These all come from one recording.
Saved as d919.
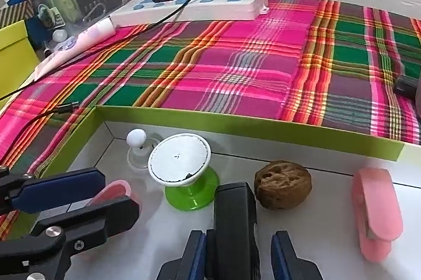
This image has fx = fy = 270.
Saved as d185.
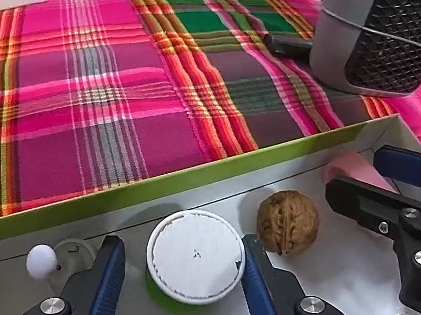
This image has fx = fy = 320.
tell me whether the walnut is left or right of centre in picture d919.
Right
